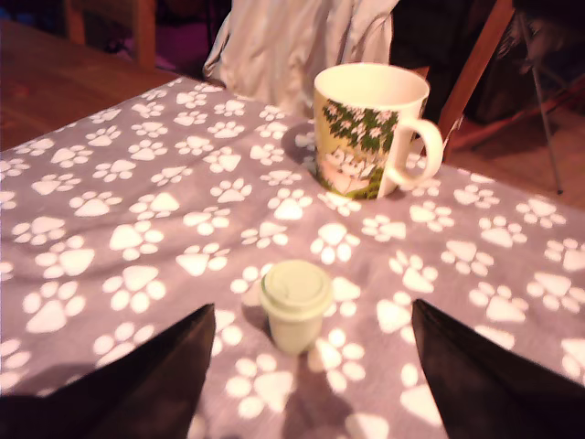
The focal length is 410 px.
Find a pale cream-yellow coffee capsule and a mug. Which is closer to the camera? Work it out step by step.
Pale cream-yellow coffee capsule: pixel (297, 293), depth ≈ 19.1 cm
Mug: pixel (368, 109), depth ≈ 27.0 cm
Compare the depths: 19.1 < 27.0
Closer: pale cream-yellow coffee capsule
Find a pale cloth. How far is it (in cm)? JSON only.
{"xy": [272, 46], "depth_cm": 59.9}
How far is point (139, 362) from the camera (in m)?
0.091
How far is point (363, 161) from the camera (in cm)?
29.8
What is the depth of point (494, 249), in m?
0.280
